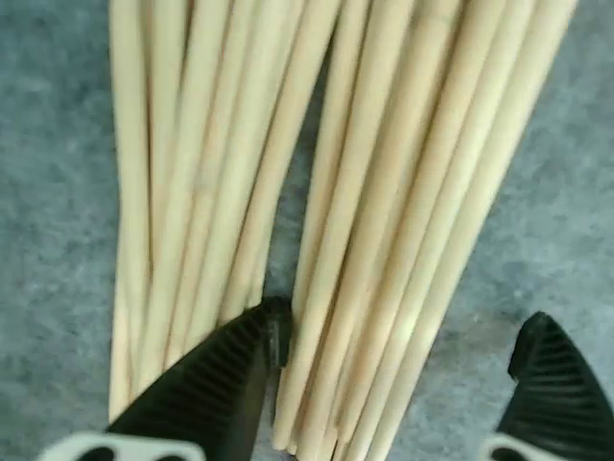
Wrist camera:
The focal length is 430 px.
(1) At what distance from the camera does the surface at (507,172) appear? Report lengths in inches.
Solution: Maybe 4.0 in.
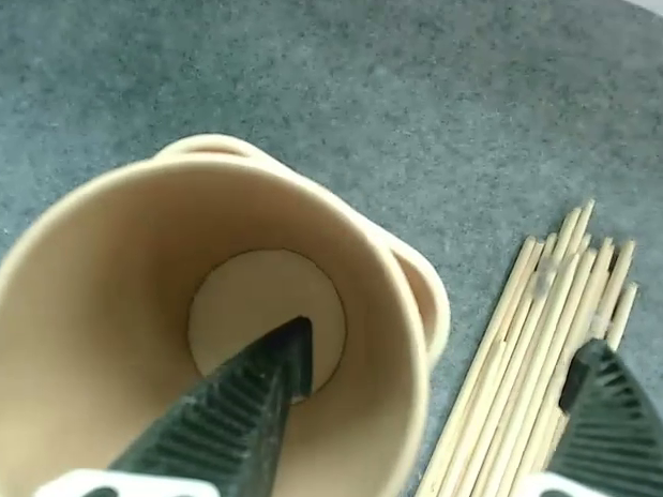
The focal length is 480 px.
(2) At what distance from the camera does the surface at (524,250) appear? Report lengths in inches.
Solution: Maybe 9.6 in.
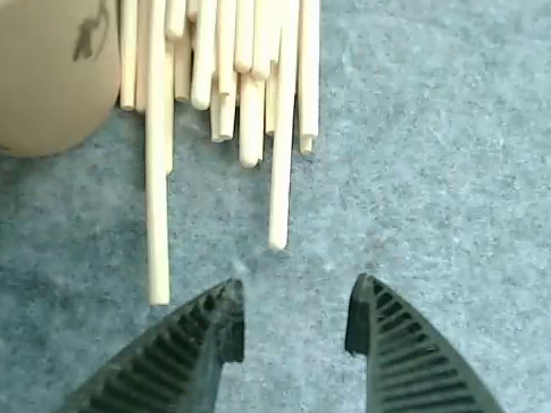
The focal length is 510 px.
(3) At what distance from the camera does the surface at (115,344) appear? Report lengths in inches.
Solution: Maybe 5.7 in.
